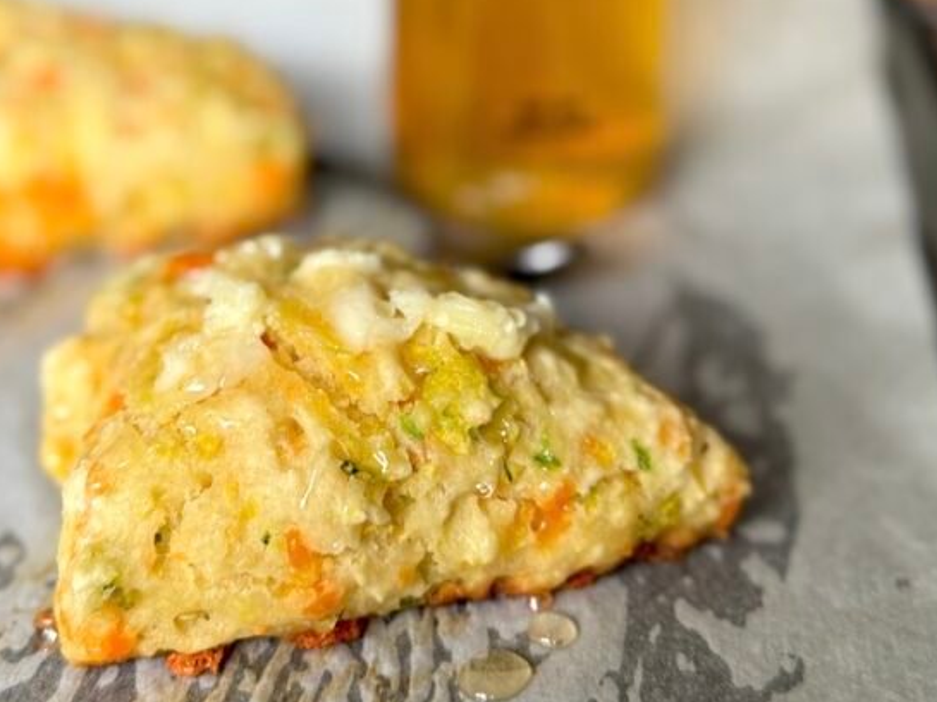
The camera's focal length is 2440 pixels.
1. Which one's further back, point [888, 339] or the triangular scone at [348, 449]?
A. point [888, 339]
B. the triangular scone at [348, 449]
A
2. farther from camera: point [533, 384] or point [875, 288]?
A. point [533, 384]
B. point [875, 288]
B
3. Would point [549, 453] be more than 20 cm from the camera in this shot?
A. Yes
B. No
A
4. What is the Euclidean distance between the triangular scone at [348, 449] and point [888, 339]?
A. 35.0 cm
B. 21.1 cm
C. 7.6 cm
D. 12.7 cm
D
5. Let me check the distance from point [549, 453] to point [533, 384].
1.1 cm
